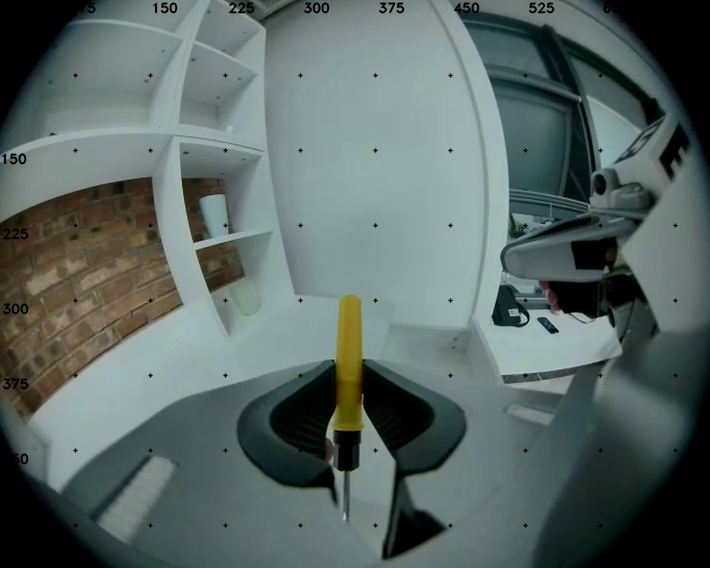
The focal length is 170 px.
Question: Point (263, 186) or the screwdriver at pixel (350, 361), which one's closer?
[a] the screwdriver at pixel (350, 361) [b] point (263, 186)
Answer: [a]

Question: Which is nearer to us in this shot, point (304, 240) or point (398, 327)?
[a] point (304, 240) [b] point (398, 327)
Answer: [b]

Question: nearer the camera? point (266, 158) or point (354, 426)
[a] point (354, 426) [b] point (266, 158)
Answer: [a]

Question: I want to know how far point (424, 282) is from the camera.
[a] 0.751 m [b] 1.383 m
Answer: [a]

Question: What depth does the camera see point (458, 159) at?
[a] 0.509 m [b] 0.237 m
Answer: [a]

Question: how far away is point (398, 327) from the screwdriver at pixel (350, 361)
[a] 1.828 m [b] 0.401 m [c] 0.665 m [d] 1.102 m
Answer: [b]

